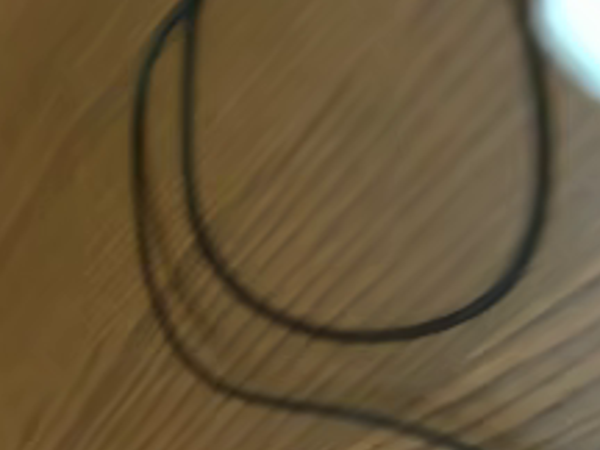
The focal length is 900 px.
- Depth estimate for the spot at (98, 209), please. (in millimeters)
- 467 mm.
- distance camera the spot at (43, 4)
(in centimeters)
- 49.6 cm.
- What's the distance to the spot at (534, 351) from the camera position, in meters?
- 0.328 m.
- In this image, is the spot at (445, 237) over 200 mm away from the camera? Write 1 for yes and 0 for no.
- 1
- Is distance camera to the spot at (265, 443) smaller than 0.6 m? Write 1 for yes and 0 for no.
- 1
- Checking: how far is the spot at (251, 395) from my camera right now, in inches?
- 15.9 in.
